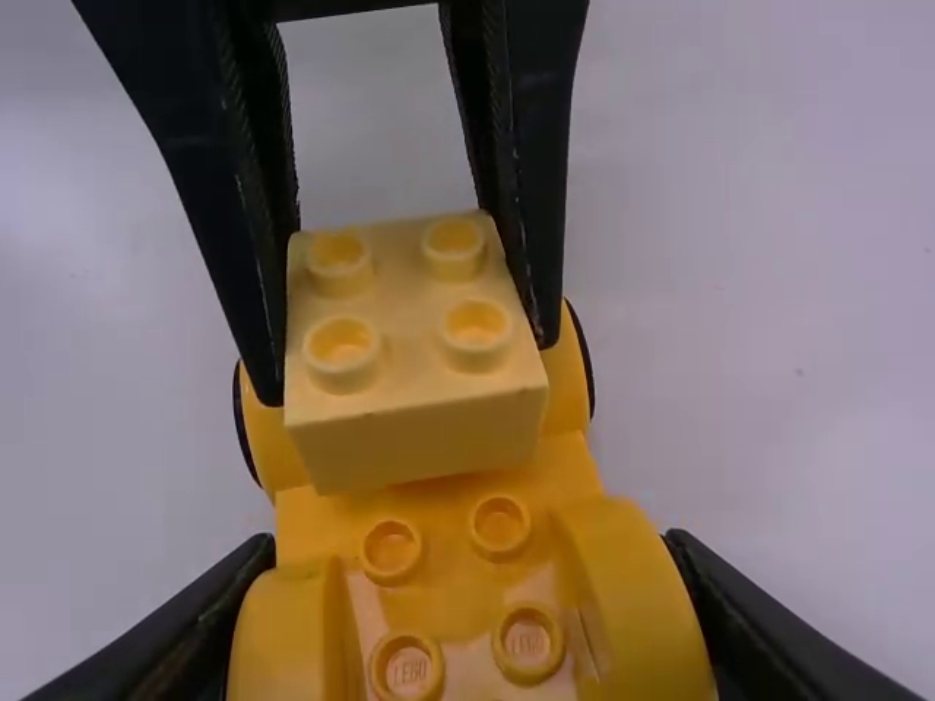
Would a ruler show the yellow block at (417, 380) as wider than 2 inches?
Nope.

